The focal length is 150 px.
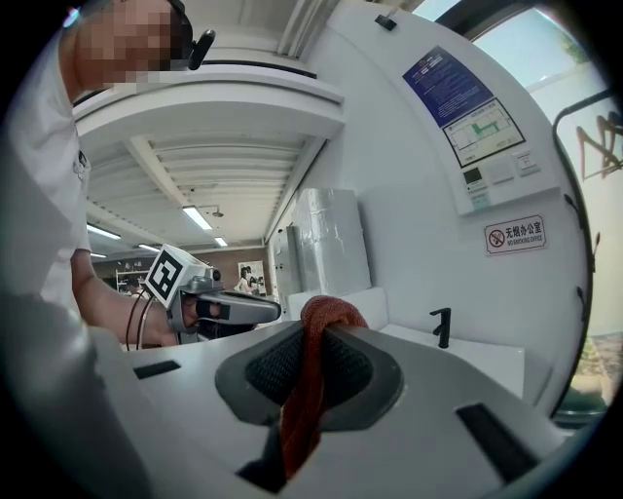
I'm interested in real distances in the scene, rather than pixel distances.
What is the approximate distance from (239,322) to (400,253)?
0.85 meters

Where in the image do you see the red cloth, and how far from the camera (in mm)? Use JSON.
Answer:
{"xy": [327, 317], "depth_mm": 99}

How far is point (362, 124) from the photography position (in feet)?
2.91

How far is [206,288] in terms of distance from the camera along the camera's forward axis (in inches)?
6.96

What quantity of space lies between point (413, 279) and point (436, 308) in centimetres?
19.5

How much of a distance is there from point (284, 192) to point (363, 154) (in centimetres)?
183.0

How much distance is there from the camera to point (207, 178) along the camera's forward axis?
1808mm

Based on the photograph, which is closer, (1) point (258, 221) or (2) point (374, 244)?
(2) point (374, 244)

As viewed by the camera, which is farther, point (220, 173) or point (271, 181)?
point (271, 181)

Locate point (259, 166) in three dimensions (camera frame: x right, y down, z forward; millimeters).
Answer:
(-747, -1169, 1842)

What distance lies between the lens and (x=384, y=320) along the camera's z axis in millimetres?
813

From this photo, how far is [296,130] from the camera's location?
1092 mm

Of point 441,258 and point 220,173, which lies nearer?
point 441,258

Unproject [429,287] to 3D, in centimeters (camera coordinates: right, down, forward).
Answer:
(58.8, 19.4, 61.2)

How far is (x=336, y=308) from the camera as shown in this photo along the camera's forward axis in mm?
103

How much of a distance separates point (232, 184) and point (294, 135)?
132.6cm

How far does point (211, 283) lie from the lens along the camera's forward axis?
7.62 inches

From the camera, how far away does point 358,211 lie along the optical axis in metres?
1.06
